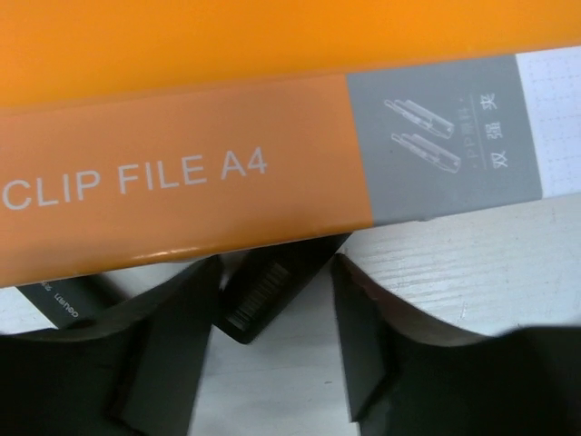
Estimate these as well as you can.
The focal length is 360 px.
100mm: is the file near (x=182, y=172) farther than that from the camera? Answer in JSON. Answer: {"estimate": false}
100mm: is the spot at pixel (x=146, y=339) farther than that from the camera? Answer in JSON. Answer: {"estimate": false}
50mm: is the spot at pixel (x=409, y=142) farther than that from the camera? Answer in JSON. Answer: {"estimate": true}
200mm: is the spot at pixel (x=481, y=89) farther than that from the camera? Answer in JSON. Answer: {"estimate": false}
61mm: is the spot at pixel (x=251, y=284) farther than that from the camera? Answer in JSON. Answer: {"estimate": true}
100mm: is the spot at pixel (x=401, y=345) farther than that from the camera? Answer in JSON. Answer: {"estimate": false}
